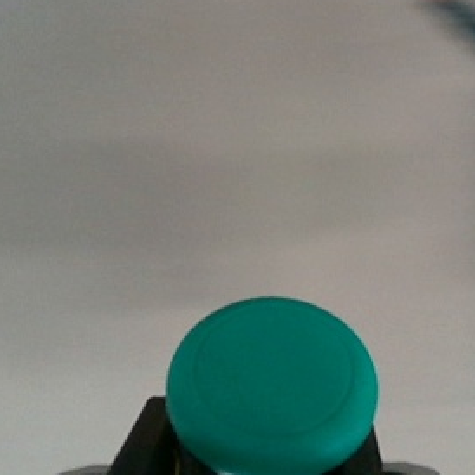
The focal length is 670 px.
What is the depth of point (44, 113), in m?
0.262
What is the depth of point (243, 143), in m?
0.263
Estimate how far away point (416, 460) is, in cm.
35.2
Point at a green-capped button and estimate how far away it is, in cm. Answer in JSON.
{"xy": [273, 389], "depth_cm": 11.7}
